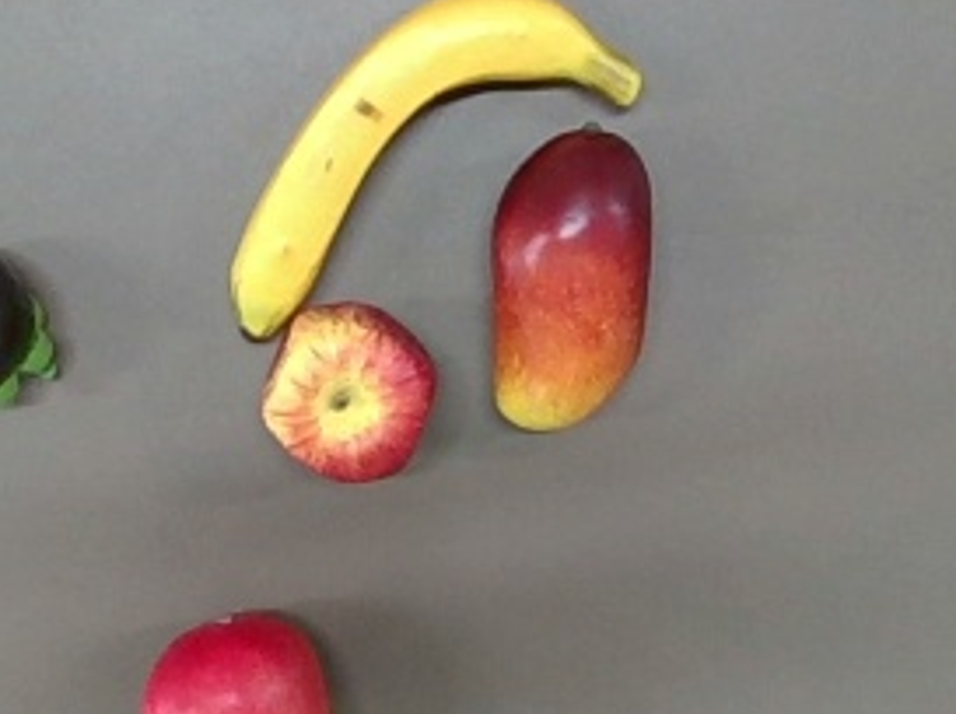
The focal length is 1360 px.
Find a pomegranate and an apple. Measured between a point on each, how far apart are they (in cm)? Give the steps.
Pomegranate: at (232, 691), depth ≈ 53.9 cm
Apple: at (348, 390), depth ≈ 52.5 cm
Difference across the image ≈ 12.9 cm
Depth difference = 53.9 − 52.5 = 1.4 cm
Straight-line distance = √(difference across the image² + depth difference²) = √(12.9² + 1.4²) = 13.0 cm
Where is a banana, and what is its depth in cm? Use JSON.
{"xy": [488, 33], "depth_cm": 52.9}
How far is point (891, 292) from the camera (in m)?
0.573
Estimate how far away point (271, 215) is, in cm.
54.0
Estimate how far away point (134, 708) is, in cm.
60.1
